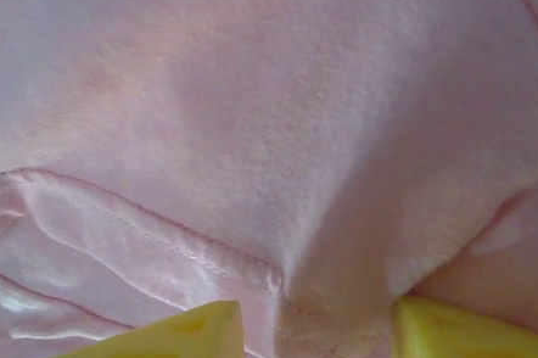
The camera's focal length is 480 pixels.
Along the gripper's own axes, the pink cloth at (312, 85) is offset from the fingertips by 0.0 in to the left, 1.8 in up and 0.5 in forward.
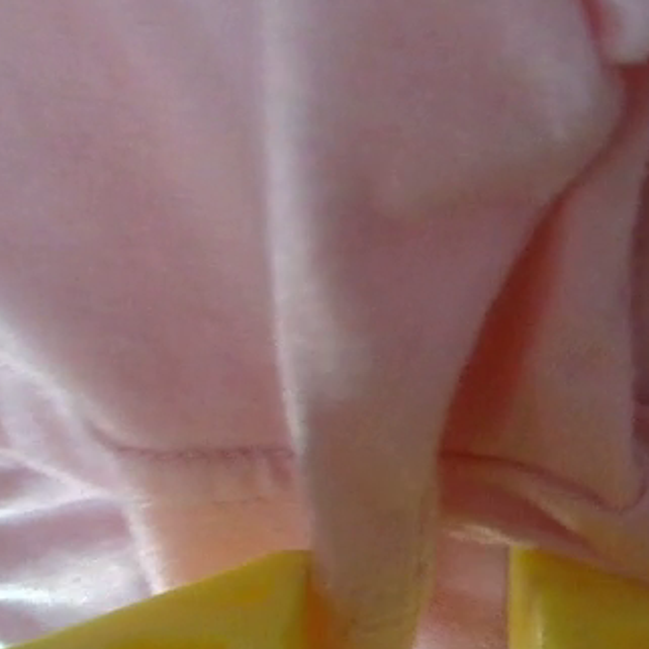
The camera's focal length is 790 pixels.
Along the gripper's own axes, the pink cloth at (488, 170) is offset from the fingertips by 0.2 in to the right, 2.0 in up and 0.1 in back.
